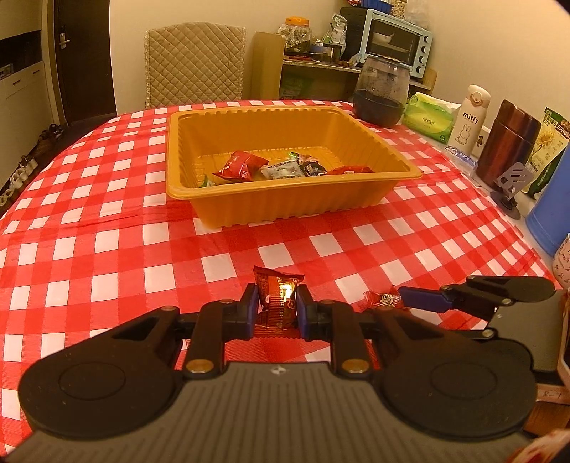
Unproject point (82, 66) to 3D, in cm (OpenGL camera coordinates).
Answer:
(-209.6, 170.0, -186.4)

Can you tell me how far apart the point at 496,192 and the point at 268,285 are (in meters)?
0.571

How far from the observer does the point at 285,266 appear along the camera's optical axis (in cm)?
24.6

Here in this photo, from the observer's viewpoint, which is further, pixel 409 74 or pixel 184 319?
pixel 409 74

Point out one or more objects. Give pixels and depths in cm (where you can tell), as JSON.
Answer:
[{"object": "blue container", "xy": [552, 206]}, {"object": "white bottle", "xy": [470, 115], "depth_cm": 45.3}, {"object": "brown canister", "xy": [509, 142]}, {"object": "orange tray", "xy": [285, 210], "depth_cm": 27.7}, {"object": "dark glass jar", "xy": [381, 96]}, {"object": "quilted chair", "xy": [194, 66], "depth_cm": 94.1}]

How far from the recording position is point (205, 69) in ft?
3.179

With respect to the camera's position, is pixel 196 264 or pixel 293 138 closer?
pixel 196 264

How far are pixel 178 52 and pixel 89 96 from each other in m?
2.214

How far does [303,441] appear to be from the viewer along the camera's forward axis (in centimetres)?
3.7

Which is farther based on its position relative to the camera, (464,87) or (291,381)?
(464,87)

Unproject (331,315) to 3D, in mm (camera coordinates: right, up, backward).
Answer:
(20, -34, -96)

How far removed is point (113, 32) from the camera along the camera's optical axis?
839 mm

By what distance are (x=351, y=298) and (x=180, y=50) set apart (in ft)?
3.692

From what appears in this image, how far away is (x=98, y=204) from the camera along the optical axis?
27.4 cm

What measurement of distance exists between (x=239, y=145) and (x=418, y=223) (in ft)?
0.918

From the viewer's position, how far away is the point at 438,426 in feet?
0.111

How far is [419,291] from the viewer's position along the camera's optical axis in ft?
0.638

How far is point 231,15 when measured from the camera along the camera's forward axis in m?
0.991
